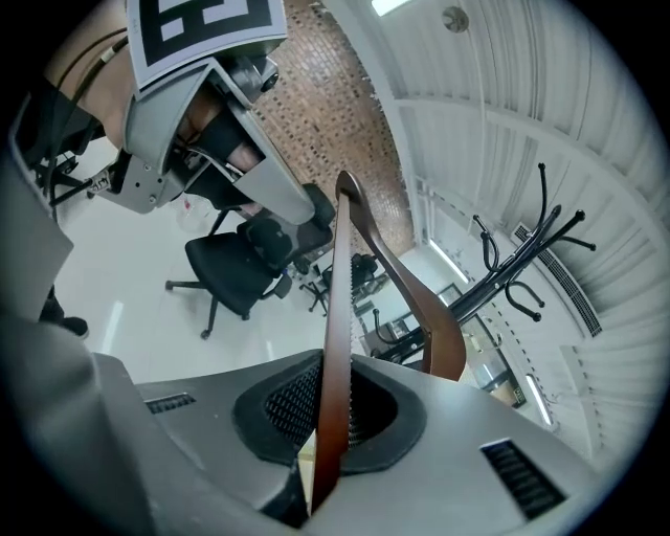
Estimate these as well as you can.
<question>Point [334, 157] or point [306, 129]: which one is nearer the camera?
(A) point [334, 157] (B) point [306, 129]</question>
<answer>(B)</answer>
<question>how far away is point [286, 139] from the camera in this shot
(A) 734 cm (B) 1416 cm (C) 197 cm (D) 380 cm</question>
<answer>(C)</answer>
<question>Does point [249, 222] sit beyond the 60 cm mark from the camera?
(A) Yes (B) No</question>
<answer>(A)</answer>
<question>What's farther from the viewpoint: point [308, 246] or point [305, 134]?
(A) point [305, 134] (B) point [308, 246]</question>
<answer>(A)</answer>
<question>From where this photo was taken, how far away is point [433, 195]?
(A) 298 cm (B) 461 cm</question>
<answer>(A)</answer>
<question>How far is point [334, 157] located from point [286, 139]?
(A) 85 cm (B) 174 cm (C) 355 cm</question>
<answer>(A)</answer>
